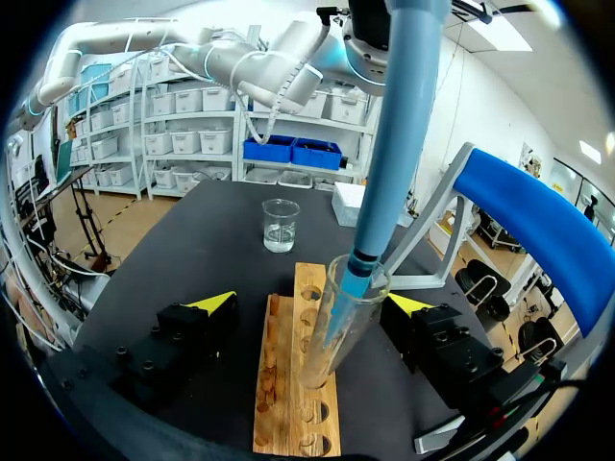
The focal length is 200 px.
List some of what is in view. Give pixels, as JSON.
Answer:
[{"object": "wooden rack", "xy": [285, 403]}, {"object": "clear test tube", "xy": [332, 336]}, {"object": "beaker", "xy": [280, 224]}, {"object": "blue pipette", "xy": [394, 143]}]

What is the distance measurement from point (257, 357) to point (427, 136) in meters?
2.710

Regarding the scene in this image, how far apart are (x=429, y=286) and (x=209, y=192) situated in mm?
610

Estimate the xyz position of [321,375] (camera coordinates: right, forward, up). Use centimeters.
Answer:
(0.6, 9.7, -9.0)

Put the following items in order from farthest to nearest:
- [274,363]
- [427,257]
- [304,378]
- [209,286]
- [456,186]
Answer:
1. [427,257]
2. [209,286]
3. [456,186]
4. [274,363]
5. [304,378]

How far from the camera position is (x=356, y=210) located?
0.469 m

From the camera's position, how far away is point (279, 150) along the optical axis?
159.1cm

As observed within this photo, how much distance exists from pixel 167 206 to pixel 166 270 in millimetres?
2004

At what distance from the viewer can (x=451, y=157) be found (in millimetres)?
2195

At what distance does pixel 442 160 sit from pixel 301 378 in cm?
293.2

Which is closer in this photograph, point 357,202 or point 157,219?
point 357,202

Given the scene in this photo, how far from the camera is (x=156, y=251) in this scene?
1.000ft

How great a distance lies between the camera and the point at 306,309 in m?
0.182

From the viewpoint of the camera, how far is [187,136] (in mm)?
1530

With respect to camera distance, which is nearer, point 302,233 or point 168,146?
point 302,233

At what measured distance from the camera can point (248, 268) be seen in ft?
1.073

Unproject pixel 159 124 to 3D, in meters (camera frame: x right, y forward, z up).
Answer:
(-1.919, 1.770, 1.259)

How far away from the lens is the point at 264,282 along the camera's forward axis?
0.308 metres
